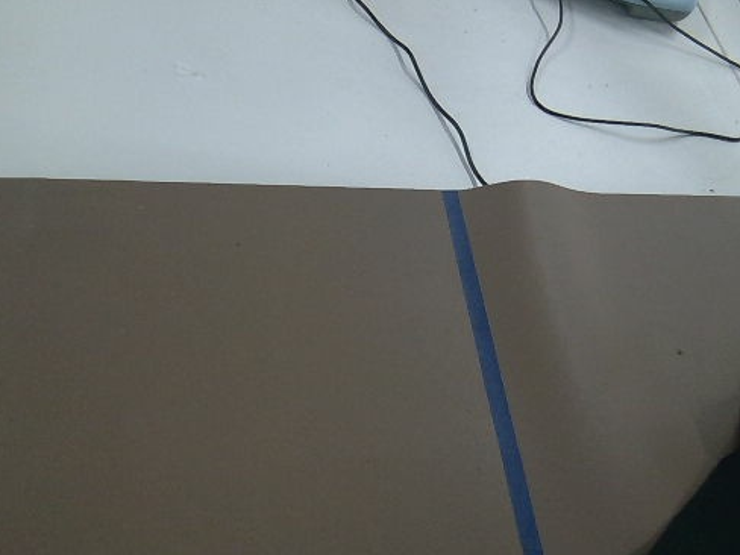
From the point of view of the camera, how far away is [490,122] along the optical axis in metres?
0.629

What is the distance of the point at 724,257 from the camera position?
450 mm

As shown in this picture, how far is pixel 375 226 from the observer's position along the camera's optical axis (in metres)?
0.408

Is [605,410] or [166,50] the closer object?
[605,410]

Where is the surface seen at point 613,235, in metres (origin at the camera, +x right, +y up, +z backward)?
(0.154, 0.026, -0.440)

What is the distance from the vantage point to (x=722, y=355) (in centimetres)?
40.8

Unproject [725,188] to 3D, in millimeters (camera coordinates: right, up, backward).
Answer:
(331, 83, -644)

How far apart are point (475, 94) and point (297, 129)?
17.3cm

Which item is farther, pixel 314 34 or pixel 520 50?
pixel 520 50

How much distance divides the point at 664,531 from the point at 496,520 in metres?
0.089

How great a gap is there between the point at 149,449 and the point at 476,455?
0.505ft

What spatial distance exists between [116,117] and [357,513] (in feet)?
1.243

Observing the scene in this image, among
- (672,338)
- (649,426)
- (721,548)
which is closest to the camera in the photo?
(721,548)

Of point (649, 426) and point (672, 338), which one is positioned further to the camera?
point (672, 338)

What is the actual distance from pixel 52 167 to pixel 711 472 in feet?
1.555

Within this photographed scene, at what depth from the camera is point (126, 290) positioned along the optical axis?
1.176 ft

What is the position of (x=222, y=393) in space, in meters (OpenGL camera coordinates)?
(-0.070, -0.055, -0.339)

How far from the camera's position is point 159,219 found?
1.260 ft

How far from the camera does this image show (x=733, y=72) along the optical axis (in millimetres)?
742

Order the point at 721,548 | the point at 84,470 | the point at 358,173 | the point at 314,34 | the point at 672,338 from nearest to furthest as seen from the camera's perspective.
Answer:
the point at 84,470
the point at 721,548
the point at 672,338
the point at 358,173
the point at 314,34

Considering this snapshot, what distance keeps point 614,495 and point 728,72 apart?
22.63 inches

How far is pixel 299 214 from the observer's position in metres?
0.402

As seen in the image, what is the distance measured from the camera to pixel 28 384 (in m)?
0.324
